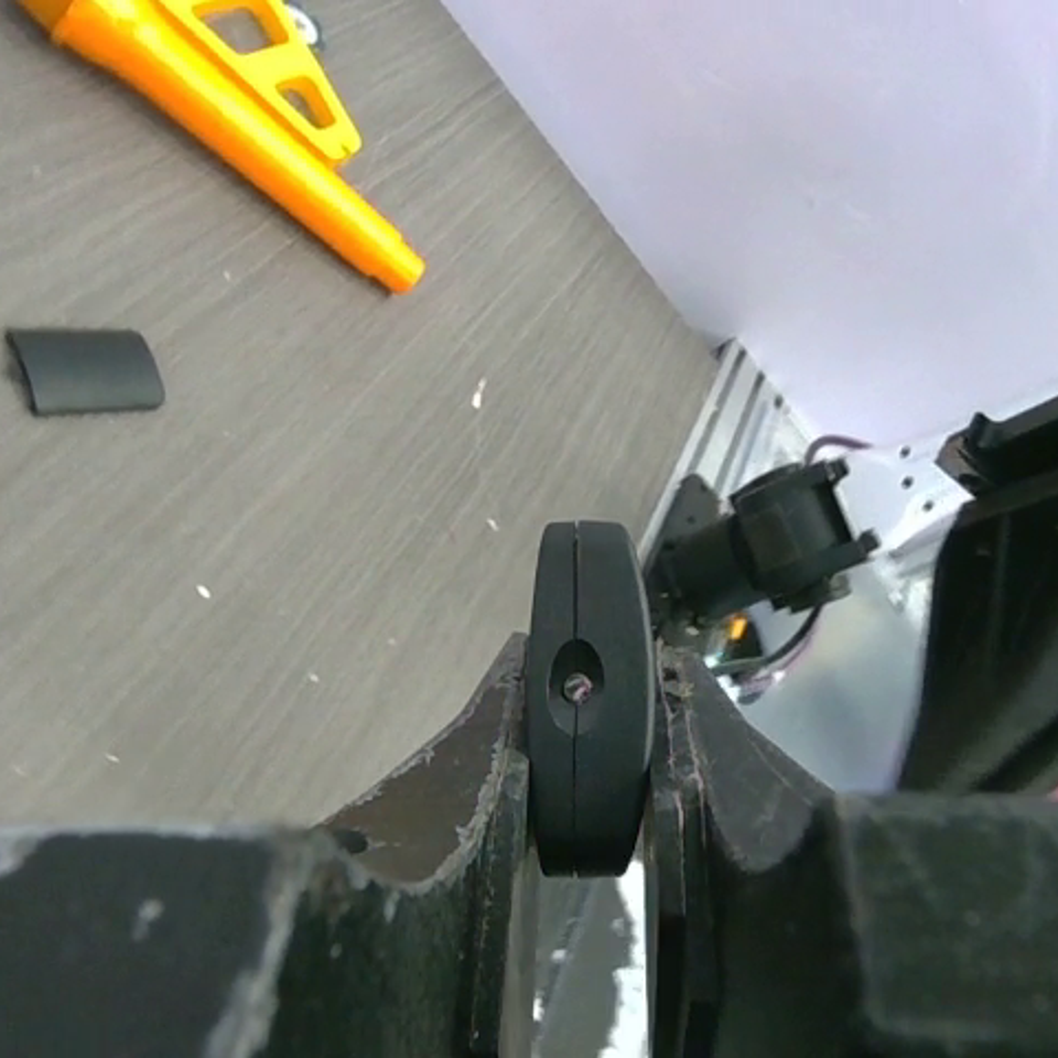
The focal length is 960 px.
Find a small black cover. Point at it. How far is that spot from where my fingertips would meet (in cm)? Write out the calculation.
Where the fingertips would meet: at (603, 648), depth: about 14.9 cm
Small black cover: at (89, 369), depth: about 40.5 cm
Ahead = object depth - fingertip depth = 40.5 - 14.9 = 25.6 cm
Right of the fingertips: about -22.6 cm
Down from the fingertips: about -8.8 cm
Total distance = sqrt(ahead^2 + right^2 + down^2) = sqrt(25.6^2 + (-22.6)^2 + (-8.8)^2) = 35.3 cm
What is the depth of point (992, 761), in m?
0.22
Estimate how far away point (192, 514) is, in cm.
42.2
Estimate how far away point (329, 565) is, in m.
0.47
